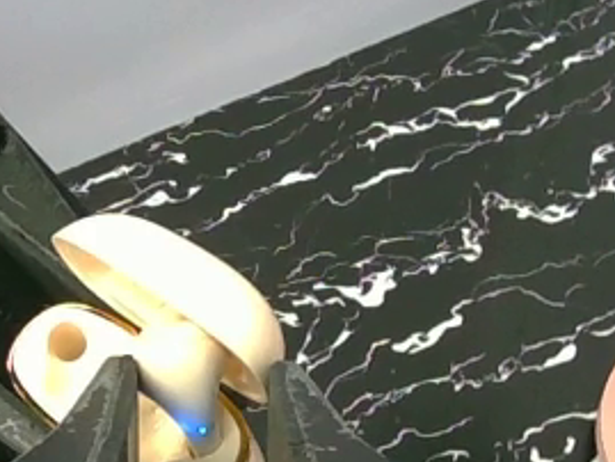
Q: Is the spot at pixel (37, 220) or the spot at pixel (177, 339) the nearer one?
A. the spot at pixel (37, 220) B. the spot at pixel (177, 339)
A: B.
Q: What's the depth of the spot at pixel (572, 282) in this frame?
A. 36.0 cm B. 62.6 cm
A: B.
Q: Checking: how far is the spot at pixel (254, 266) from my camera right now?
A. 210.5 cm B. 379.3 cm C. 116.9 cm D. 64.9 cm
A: D.
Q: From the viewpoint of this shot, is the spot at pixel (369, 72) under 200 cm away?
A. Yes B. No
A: A.
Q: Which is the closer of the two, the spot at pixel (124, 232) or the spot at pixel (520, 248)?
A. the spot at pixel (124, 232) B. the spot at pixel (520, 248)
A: A.
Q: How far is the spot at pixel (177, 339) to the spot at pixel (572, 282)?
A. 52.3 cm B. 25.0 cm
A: A.
